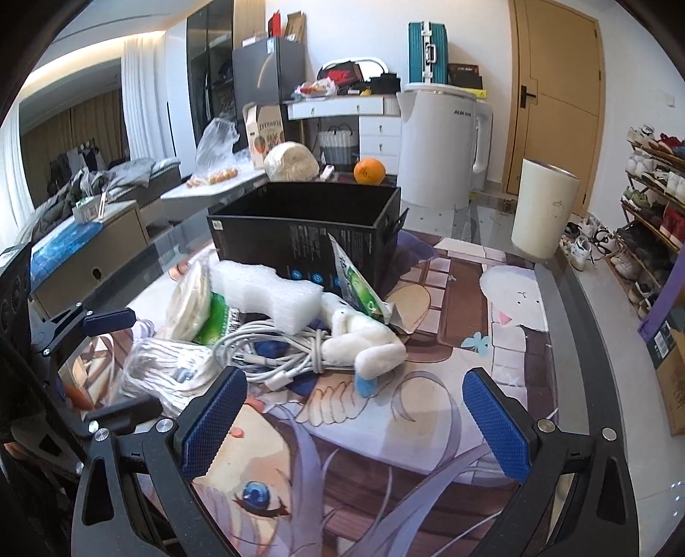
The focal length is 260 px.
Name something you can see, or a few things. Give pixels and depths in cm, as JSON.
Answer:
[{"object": "open black rectangular box", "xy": [300, 232], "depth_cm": 20.6}, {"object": "printed cartoon mat", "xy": [428, 471], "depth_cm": 12.2}]

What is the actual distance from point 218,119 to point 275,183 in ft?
3.37

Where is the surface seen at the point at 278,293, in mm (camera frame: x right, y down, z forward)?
(-50, -2, 165)

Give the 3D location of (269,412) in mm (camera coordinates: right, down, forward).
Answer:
(-56, 75, 153)

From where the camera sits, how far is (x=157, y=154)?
2.35 metres

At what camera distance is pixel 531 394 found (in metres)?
0.15

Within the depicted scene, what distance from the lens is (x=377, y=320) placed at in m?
0.15

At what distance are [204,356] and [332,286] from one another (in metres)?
0.12

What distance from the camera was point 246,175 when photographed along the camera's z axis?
1.08 m

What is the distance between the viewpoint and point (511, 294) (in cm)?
24.2

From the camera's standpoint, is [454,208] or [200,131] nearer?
[454,208]

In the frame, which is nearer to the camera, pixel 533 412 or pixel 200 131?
pixel 533 412

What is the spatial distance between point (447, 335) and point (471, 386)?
107 millimetres

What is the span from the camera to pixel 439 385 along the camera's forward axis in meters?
0.17

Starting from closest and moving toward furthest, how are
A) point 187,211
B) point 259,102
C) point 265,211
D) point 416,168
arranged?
1. point 265,211
2. point 416,168
3. point 187,211
4. point 259,102

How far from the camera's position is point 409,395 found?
0.16 meters

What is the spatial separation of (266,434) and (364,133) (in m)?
2.11

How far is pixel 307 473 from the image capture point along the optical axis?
0.405 feet
